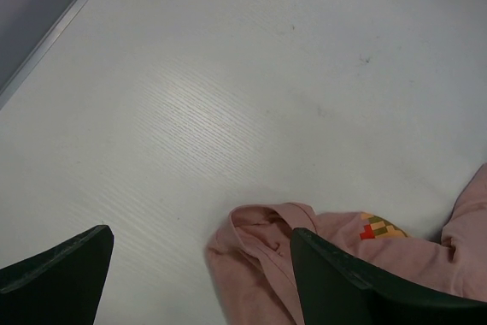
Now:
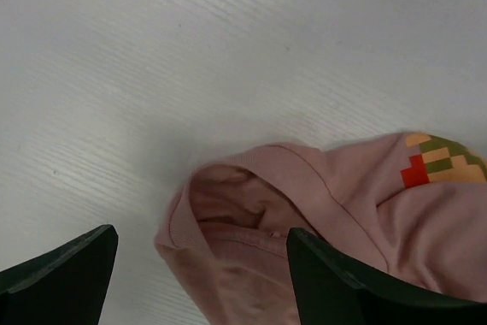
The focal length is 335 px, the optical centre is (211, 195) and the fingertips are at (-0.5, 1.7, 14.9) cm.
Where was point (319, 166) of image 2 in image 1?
[314, 219]
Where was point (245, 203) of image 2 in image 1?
[268, 240]
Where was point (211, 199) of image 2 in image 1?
[247, 234]
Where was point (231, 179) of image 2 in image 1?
[260, 224]
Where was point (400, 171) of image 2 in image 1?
[359, 233]
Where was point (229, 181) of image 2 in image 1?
[259, 225]
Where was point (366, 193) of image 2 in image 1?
[340, 239]
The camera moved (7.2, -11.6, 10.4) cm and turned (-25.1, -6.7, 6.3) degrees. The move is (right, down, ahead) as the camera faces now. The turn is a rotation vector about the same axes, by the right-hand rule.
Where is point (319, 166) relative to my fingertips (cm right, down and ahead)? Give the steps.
In image 1: (314, 219)
Lens distortion: small
With the camera's turn undone = (314, 219) rotated by (25.1, 6.7, -6.3) degrees = (363, 48)
Disparity in y = 48 − 166 = -118 px
Pixels from centre = 48 − 195 = -147 px
Depth = (focal length × move down − pixels from centre × move ahead) ÷ disparity = (335 × (-11.6) − (-147) × 10.4) ÷ (-118) = (-3886 − (-1528.8)) ÷ (-118) = -2357.2 ÷ (-118) = 20.0 cm
Right of the camera = (x − centre x) × depth ÷ focal length = (319 − 211) × 20.0 ÷ 335 = 6.4 cm
Down from the camera = (y − centre y) × depth ÷ focal length = (166 − 195) × 20.0 ÷ 335 = -1.7 cm
Offset = (right, down, depth) − fingertips = (6.4, -1.7, 20.0) − (-0.5, 1.7, 14.9) = (6.9, -3.4, 5.1) cm
Between the fingers? no
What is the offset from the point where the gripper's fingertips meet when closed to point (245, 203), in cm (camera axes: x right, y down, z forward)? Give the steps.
In image 1: (268, 240)
Lens distortion: small
With the camera's turn undone = (268, 240) rotated by (25.1, 6.7, -6.3) degrees = (310, 79)
Disparity in y = 79 − 203 = -124 px
Pixels from centre = 79 − 195 = -116 px
Depth = (focal length × move down − pixels from centre × move ahead) ÷ disparity = (335 × (-11.6) − (-116) × 10.4) ÷ (-124) = (-3886 − (-1206.4)) ÷ (-124) = -2679.6 ÷ (-124) = 21.6 cm
Right of the camera = (x − centre x) × depth ÷ focal length = (245 − 211) × 21.6 ÷ 335 = 2.2 cm
Down from the camera = (y − centre y) × depth ÷ focal length = (203 − 195) × 21.6 ÷ 335 = 0.5 cm
Offset = (right, down, depth) − fingertips = (2.2, 0.5, 21.6) − (-0.5, 1.7, 14.9) = (2.7, -1.2, 6.7) cm
Between the fingers? no
